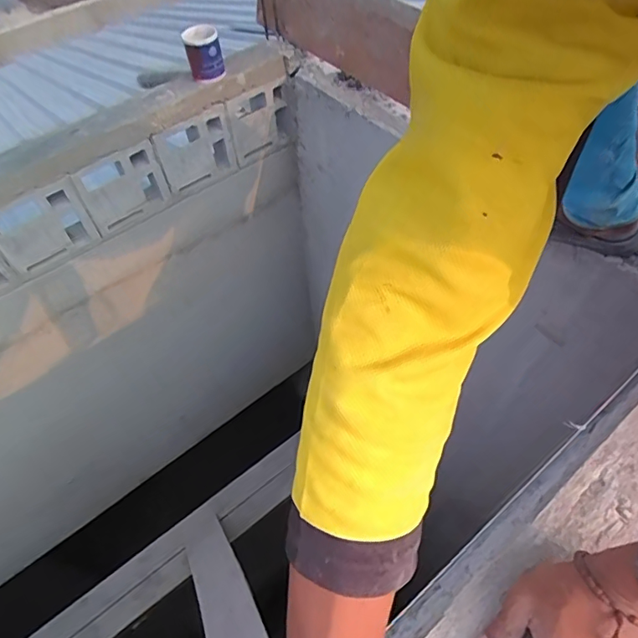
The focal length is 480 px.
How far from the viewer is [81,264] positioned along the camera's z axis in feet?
3.931

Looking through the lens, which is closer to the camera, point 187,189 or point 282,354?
point 187,189

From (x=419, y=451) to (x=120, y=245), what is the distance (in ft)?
3.841

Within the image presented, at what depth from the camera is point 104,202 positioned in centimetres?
116.0

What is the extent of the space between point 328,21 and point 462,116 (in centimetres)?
118.3

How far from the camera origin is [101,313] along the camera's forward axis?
1359mm

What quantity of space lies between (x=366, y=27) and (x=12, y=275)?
0.978 meters

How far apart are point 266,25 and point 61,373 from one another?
115.6 cm

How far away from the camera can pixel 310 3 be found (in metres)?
1.180

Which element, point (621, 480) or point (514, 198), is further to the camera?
point (621, 480)

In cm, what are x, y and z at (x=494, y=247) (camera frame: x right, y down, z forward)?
(7.7, -3.2, 21.1)

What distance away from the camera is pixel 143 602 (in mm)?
1737

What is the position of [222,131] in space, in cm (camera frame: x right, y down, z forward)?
(-24.9, -48.5, 123.9)

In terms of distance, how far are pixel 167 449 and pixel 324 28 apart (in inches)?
63.59

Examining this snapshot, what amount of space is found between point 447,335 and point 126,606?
1962 mm

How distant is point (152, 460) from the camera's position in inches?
76.94

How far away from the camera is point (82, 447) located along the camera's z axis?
5.593 feet

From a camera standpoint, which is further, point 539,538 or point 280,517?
point 280,517

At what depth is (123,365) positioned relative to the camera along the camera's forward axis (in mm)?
1574

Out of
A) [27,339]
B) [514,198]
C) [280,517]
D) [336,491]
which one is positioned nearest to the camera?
[514,198]

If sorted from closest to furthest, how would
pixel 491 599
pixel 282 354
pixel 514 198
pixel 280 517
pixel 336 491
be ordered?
pixel 514 198 → pixel 336 491 → pixel 491 599 → pixel 280 517 → pixel 282 354

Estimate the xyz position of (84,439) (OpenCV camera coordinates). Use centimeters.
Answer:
(-82.4, 42.6, 169.0)

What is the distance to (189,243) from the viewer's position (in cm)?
140.2
